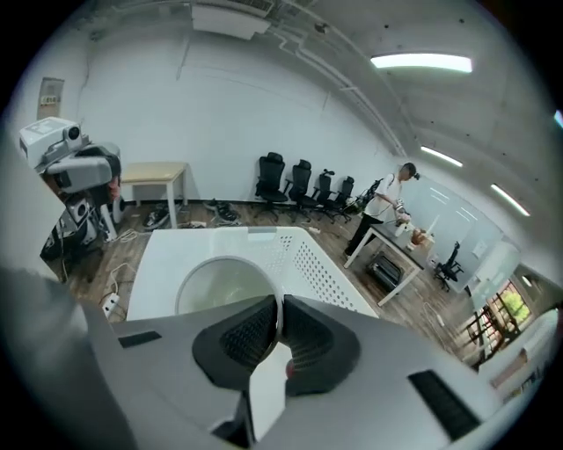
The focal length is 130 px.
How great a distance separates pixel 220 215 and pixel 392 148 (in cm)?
552.6

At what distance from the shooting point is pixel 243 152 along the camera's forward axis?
2.02m

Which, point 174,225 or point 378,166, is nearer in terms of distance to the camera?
point 174,225

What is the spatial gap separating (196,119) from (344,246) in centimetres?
332.2

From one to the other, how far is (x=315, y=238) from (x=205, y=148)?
7.926 feet

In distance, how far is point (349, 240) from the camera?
2.71m

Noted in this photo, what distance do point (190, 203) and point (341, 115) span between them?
353.5cm

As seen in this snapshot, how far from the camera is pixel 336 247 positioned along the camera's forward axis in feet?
7.69

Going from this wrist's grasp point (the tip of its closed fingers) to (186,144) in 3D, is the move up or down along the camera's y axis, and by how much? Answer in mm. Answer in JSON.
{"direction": "up", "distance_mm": 1328}

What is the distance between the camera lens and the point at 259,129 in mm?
1894

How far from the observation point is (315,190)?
2.81 m

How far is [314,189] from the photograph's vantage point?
283.5 centimetres

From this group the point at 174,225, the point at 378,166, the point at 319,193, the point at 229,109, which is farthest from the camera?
the point at 378,166

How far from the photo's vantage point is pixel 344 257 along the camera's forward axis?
2.16 m

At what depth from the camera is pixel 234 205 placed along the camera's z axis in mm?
2502

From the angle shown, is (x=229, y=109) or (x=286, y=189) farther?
(x=286, y=189)

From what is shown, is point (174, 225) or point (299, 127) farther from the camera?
point (299, 127)

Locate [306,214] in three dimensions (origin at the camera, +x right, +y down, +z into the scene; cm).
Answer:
(58.4, -31.0, 308.4)

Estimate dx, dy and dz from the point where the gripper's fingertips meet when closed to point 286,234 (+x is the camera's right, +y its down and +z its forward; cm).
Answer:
(2.0, -3.6, 26.4)

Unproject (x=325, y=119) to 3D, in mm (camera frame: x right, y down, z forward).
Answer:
(869, -2176, 2166)

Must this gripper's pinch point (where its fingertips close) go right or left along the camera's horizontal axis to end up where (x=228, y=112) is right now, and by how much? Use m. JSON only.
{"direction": "left", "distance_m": 0.804}

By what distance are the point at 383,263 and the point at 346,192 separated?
2142mm

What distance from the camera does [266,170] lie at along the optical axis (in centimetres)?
224.0

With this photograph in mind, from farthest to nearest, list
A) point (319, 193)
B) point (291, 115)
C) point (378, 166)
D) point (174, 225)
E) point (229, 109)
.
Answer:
1. point (378, 166)
2. point (319, 193)
3. point (291, 115)
4. point (229, 109)
5. point (174, 225)

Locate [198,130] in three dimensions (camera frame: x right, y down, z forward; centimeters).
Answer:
(-125.1, -146.8, 153.4)

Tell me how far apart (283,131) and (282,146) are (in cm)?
27.0

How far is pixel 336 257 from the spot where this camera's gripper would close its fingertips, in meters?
2.22
